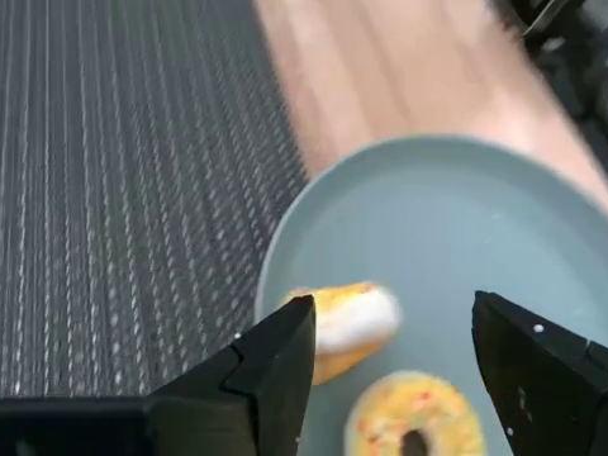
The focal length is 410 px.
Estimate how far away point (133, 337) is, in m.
0.148
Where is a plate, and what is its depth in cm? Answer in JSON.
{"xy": [438, 217], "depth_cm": 20.5}
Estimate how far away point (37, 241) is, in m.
0.155
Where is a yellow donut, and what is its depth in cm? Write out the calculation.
Location: (409, 400)
Endpoints: (351, 413), (475, 413)
Apparent size = 475 - 351 = 124 px
Physical size ~ 4.4 cm
Depth = focal length * physical size / apparent size = 410 * 4.4 / 124 = 14.5 cm
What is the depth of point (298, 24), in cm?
25.1
